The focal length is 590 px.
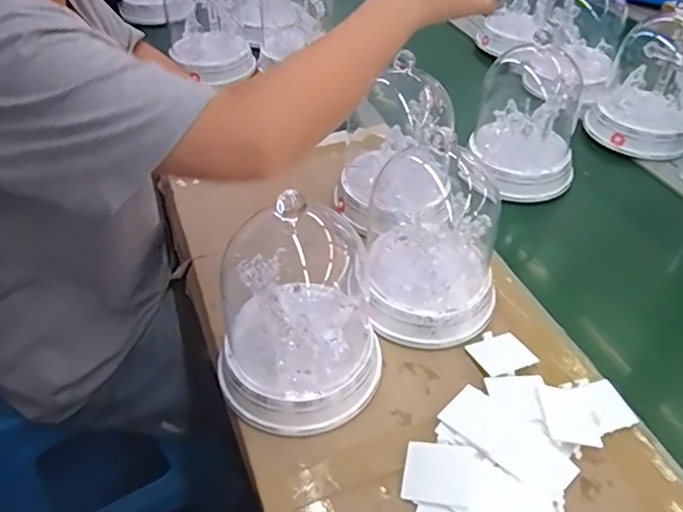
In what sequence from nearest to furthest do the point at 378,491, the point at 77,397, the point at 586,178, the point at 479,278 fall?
the point at 378,491, the point at 479,278, the point at 77,397, the point at 586,178

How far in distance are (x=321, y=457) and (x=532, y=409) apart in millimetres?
193

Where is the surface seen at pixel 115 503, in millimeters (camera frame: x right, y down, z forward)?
(-398, 434, 1072)

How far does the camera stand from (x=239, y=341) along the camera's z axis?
55.8 centimetres

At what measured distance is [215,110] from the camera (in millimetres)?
510

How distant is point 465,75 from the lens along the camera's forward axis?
1148 millimetres

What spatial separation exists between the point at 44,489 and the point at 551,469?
0.88m

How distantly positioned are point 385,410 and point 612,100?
65.1 cm

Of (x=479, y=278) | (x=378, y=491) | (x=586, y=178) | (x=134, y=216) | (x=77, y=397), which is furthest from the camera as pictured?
(x=586, y=178)

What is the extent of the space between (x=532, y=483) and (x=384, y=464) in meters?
0.12

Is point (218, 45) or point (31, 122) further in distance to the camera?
point (218, 45)

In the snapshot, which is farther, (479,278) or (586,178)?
(586,178)

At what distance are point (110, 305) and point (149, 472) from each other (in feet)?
1.51

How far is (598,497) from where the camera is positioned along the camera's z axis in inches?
19.44

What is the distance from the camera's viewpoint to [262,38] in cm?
104.4

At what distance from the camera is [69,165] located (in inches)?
21.78

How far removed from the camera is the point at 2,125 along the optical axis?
1.776 feet

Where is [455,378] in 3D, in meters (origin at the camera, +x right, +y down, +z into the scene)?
(0.110, 0.117, 0.574)

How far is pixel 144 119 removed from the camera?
51.2 cm

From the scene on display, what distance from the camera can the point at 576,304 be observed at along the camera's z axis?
1.00 meters

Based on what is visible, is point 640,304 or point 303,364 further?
point 640,304

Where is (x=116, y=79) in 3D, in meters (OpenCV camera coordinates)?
(-0.193, -0.152, 0.497)

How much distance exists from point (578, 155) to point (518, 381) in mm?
495
